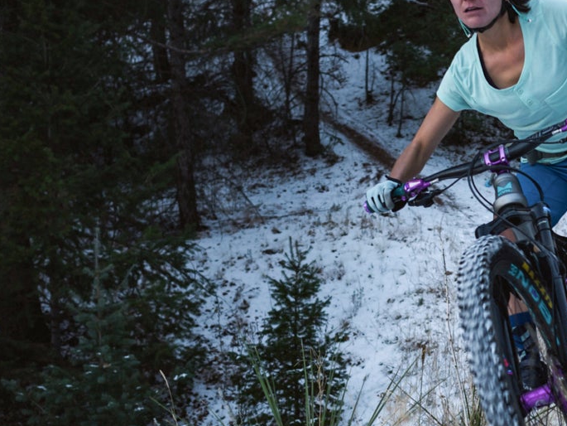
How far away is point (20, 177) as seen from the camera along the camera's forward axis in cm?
1027

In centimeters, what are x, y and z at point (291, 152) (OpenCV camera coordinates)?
(31, -145, 2084)

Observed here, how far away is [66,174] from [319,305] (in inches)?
148

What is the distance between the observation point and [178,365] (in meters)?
9.51

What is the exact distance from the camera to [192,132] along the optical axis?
1702 cm

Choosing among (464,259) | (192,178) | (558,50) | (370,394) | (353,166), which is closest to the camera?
(464,259)

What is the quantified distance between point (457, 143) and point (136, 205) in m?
11.6

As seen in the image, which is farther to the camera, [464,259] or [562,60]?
[562,60]

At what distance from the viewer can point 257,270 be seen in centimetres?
1505

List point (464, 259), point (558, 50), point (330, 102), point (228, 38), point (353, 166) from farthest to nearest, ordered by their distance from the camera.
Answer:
point (330, 102) → point (353, 166) → point (228, 38) → point (558, 50) → point (464, 259)

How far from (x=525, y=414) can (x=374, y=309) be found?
1091cm

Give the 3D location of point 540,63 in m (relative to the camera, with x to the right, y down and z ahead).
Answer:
(1.01, -0.58, 3.12)

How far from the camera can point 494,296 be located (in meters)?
2.48

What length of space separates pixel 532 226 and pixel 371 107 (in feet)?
71.7

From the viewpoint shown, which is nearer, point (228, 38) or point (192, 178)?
point (228, 38)

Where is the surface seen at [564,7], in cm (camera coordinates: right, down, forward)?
(111, -80, 314)

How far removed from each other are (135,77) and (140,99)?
85 centimetres

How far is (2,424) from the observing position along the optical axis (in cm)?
952

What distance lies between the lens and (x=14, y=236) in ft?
33.9

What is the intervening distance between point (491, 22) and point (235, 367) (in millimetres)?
9821

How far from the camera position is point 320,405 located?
3753mm

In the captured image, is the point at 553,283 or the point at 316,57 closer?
the point at 553,283

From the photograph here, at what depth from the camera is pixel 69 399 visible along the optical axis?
7361 mm
